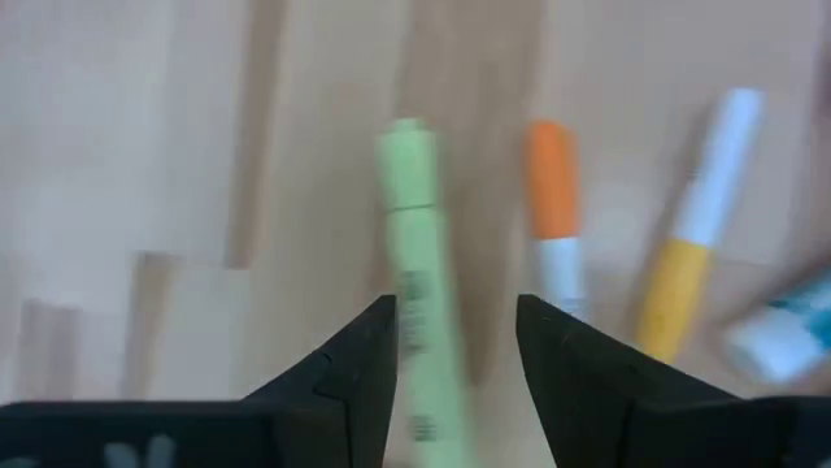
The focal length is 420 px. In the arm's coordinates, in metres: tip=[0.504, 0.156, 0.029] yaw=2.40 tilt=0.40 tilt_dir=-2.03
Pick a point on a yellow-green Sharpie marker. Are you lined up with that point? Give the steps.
Yellow-green Sharpie marker: at (417, 239)
Spot straight below the gripper: (459, 292)
Gap right in the image ~ -0.013 m
Gap up in the image ~ 0.018 m
Image right, in the arm's axes = (cos(yaw), sin(yaw)) = (cos(2.40), sin(2.40)) = (-0.737, 0.675)
Image up, in the arm's axes = (-sin(yaw), cos(yaw)) = (-0.675, -0.737)
Move = gap right * image right + gap up * image up = -0.013 * (-0.737, 0.675) + 0.018 * (-0.675, -0.737) = (-0.003, -0.022) m
New position = tip + move = (0.504, 0.156) + (-0.003, -0.022) = (0.501, 0.134) m
Distance to move = sqrt((-0.003)**2 + (-0.022)**2) = 0.022 m
Lined up (within 0.02 m)? 0.022 >= 0.02, so no
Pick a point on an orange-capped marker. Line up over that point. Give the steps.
Orange-capped marker: at (552, 154)
Spot straight below the gripper: (459, 292)
Gap right in the image ~ 0.030 m
Gap up in the image ~ 0.045 m
Image right, in the arm's axes = (cos(yaw), sin(yaw)) = (cos(2.40), sin(2.40)) = (-0.737, 0.675)
Image up, in the arm's axes = (-sin(yaw), cos(yaw)) = (-0.675, -0.737)
Move = gap right * image right + gap up * image up = 0.030 * (-0.737, 0.675) + 0.045 * (-0.675, -0.737) = (-0.052, -0.013) m
New position = tip + move = (0.504, 0.156) + (-0.052, -0.013) = (0.452, 0.143) m
Distance to move = sqrt((-0.052)**2 + (-0.013)**2) = 0.054 m
Already lined up (within 0.02 m)? 0.054 >= 0.02, so no
